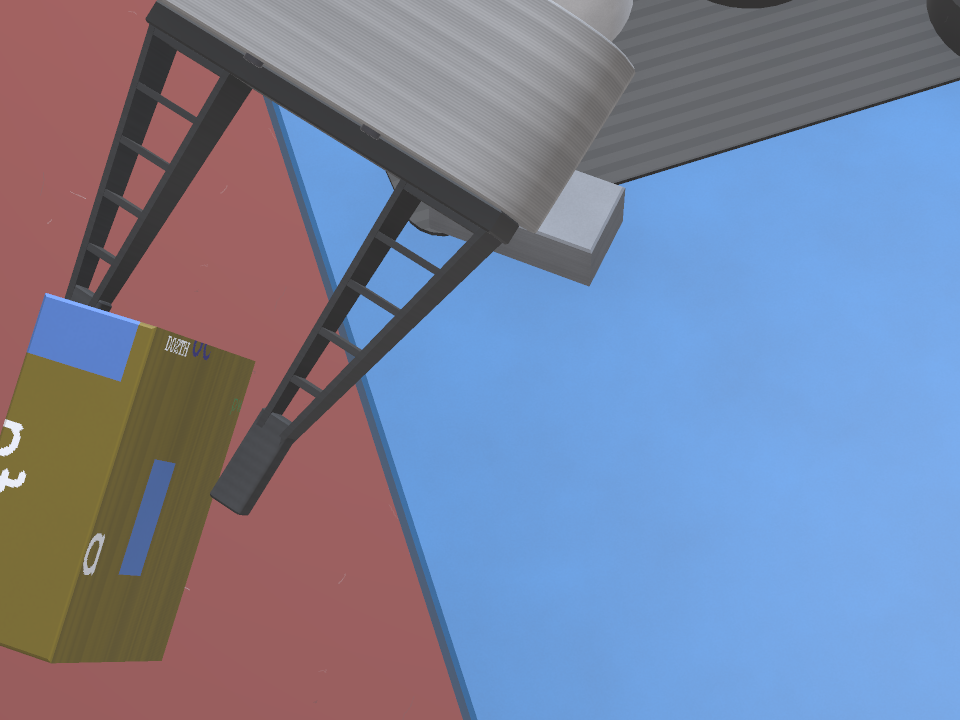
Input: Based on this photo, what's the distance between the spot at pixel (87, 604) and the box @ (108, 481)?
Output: 3.1 cm.
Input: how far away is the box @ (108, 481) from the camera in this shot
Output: 58.8 cm.
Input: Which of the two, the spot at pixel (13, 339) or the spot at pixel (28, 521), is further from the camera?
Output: The spot at pixel (13, 339).
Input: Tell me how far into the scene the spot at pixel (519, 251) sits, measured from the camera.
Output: 104.6 cm.
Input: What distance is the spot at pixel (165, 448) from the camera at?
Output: 61.7 cm.
